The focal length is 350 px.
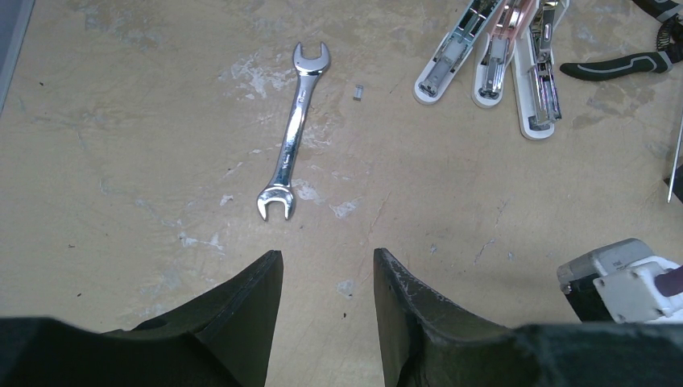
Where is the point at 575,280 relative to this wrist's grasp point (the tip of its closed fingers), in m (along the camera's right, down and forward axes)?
(0.111, 0.013, 0.007)

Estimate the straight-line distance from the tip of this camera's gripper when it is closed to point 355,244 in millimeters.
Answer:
163

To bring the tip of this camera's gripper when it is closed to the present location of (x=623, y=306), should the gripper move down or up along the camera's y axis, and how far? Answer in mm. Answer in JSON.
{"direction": "down", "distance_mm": 20}

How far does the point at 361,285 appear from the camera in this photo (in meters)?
0.305

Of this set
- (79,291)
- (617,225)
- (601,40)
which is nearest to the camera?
(79,291)

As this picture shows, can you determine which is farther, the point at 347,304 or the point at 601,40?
the point at 601,40

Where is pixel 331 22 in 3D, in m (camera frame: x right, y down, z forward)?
(-0.015, -0.169, 0.333)

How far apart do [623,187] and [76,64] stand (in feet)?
1.731

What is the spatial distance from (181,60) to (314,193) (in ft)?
0.585

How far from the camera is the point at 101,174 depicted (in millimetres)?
308

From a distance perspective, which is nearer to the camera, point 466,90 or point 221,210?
point 221,210

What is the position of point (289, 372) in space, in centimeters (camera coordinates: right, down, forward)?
(-4.9, 15.0, 29.5)

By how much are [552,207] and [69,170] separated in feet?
1.451

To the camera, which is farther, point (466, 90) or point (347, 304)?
point (466, 90)

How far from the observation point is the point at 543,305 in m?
0.308

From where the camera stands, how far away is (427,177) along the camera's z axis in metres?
0.318

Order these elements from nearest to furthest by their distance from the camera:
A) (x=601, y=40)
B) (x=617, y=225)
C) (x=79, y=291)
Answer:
(x=79, y=291)
(x=617, y=225)
(x=601, y=40)

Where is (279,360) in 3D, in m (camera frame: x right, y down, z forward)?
(-0.058, 0.140, 0.295)

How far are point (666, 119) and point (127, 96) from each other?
1.688 feet

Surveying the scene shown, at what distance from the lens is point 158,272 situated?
0.985 feet

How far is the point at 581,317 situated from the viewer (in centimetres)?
15.5

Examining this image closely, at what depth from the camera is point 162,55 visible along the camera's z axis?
32.3 cm

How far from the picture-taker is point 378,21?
0.335 metres

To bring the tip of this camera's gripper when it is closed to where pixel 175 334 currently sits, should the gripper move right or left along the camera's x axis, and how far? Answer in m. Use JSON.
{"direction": "left", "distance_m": 0.020}

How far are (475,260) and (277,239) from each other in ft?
0.586

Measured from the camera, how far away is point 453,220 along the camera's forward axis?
1.032 ft
